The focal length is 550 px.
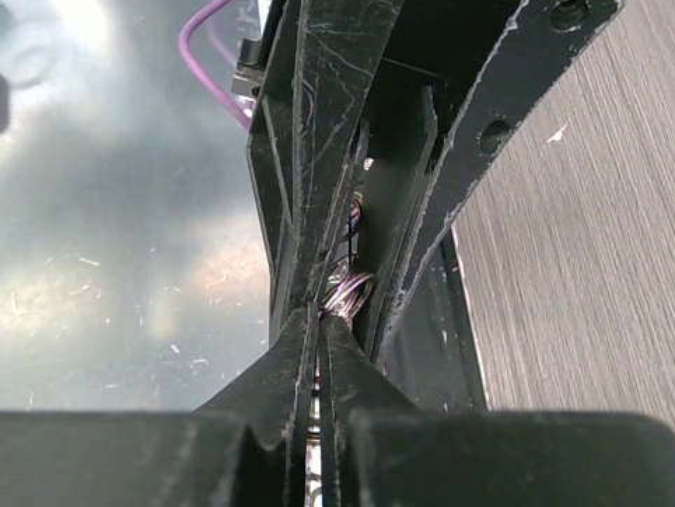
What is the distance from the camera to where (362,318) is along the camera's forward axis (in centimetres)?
15.6

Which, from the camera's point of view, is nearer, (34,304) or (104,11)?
(34,304)

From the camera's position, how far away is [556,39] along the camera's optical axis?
121 mm

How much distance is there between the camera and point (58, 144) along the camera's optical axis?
537 mm

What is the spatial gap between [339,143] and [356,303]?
4.6 cm

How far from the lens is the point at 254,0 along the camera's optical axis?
552mm

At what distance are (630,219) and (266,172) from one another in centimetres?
35.0

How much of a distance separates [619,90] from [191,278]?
39.7 centimetres

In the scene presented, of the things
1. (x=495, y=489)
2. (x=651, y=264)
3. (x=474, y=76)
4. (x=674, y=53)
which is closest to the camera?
(x=495, y=489)

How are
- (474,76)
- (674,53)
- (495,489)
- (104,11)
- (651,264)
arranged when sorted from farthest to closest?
(104,11), (674,53), (651,264), (474,76), (495,489)

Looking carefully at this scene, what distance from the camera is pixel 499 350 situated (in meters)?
0.413

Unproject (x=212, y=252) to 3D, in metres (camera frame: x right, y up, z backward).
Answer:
(-0.109, 0.001, -0.473)

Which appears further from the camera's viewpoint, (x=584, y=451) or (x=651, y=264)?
(x=651, y=264)

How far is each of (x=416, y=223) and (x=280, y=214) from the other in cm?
5.1

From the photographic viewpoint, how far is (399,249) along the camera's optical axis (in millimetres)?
147

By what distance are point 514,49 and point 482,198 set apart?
0.340 meters

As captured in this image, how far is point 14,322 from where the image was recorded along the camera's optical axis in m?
0.481

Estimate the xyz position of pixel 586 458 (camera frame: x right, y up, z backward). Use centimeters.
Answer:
(1.5, -1.2, -3.3)

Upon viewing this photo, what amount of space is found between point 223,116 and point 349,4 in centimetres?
42.1

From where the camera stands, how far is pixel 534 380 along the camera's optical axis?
0.403m

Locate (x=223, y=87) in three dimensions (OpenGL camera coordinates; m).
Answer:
(-0.110, 0.160, -0.526)

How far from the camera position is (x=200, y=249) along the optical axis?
47.6 centimetres

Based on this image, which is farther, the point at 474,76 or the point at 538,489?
the point at 474,76
